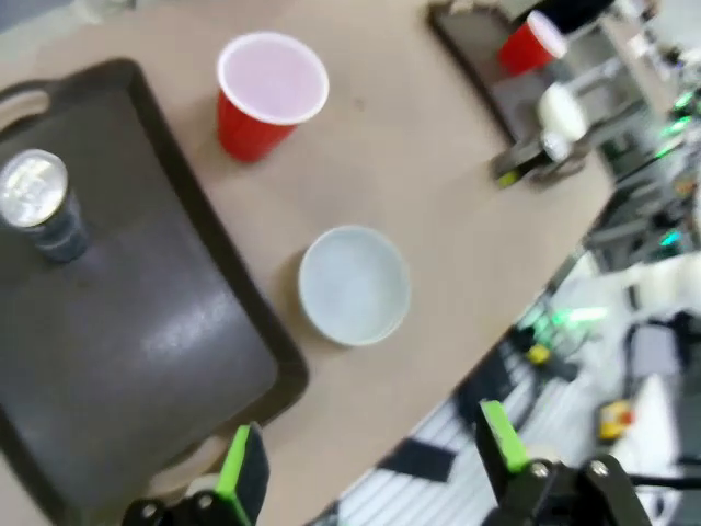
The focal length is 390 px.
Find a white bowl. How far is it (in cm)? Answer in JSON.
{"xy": [356, 285], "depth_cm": 40.5}
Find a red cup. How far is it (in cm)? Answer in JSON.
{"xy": [268, 92], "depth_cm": 31.2}
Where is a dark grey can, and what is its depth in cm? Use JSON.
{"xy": [43, 209], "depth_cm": 18.3}
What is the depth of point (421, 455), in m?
0.585
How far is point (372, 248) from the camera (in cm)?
40.9
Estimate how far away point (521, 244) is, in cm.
56.4
